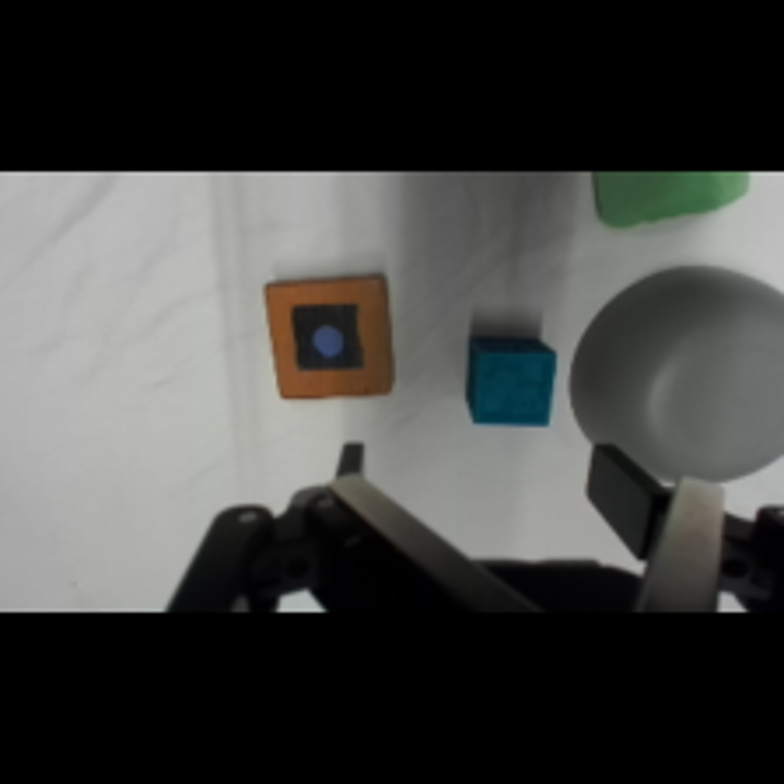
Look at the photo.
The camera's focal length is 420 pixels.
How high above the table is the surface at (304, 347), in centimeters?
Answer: 3.5 cm.
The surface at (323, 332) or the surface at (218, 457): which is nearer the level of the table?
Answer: The surface at (218, 457).
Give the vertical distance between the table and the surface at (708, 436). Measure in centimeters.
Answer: 4.7 cm.
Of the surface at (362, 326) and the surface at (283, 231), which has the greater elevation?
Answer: The surface at (362, 326).
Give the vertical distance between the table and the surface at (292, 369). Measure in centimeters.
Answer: 3.5 cm.
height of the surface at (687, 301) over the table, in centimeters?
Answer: 2.6 cm.
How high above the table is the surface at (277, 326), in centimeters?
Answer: 3.5 cm.
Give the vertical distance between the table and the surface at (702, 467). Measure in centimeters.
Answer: 4.8 cm.
